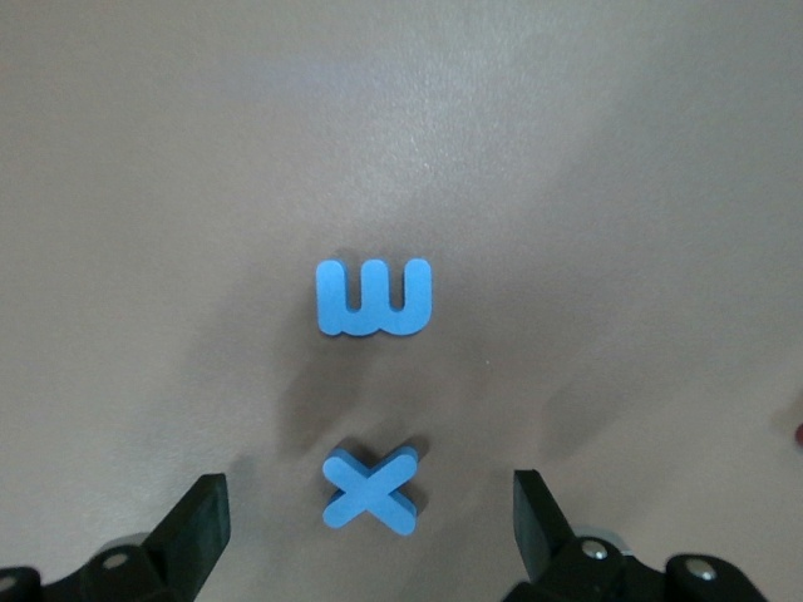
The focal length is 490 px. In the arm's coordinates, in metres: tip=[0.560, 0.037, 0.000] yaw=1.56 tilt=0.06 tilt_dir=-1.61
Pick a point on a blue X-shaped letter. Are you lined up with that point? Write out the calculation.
Blue X-shaped letter: pixel (370, 487)
Going straight down, the gripper lands at: (372, 479)
Gap right in the image ≈ 0.000 m
Gap up in the image ≈ -0.001 m
Image right, in the arm's axes = (cos(yaw), sin(yaw)) = (cos(1.56), sin(1.56)) = (0.011, 1.000)
Image up, in the arm's axes = (-sin(yaw), cos(yaw)) = (-1.000, 0.011)
Move = gap right · image right + gap up · image up = 0.000 · (0.011, 1.000) + (-0.001) · (-1.000, 0.011) = (0.001, 0.000) m
Goal = tip + move = (0.560, 0.037) + (0.001, 0.000) = (0.561, 0.037) m
Length of the move = √(0.001² + 0.000²) = 0.001 m
Lined up (within 0.02 m)? 0.001 < 0.02, so yes
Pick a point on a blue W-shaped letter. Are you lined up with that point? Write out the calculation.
Blue W-shaped letter: pixel (373, 297)
Going straight down, the gripper lands at: (372, 479)
Gap right in the image ≈ 0.002 m
Gap up in the image ≈ 0.062 m
Image right, in the arm's axes = (cos(yaw), sin(yaw)) = (cos(1.56), sin(1.56)) = (0.011, 1.000)
Image up, in the arm's axes = (-sin(yaw), cos(yaw)) = (-1.000, 0.011)
Move = gap right · image right + gap up · image up = 0.002 · (0.011, 1.000) + 0.062 · (-1.000, 0.011) = (-0.062, 0.003) m
Goal = tip + move = (0.560, 0.037) + (-0.062, 0.003) = (0.498, 0.040) m
Length of the move = √((-0.062)² + 0.003²) = 0.062 m
Lined up (within 0.02 m)? 0.062 ≥ 0.02, so no
